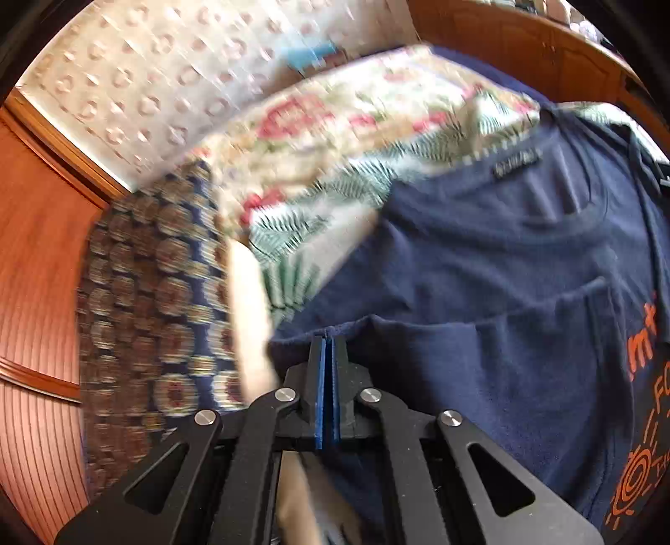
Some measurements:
Determine whether the surface at <516, 207> is positioned at a distance of less than 9.7 centimetres from the camera. Answer: No
Tell me how far into the scene the surface at <132, 206> sits, measured from the camera. Answer: I'd estimate 13.0 centimetres.
The surface at <396, 154> — depth? Answer: 50.6 centimetres or so.
Seen from the camera, which is farther off, the surface at <211, 275> or the surface at <463, 432>? Answer: The surface at <211, 275> is the farther one.
The surface at <211, 275> to the surface at <463, 432>, how far? Answer: roughly 12.4 centimetres
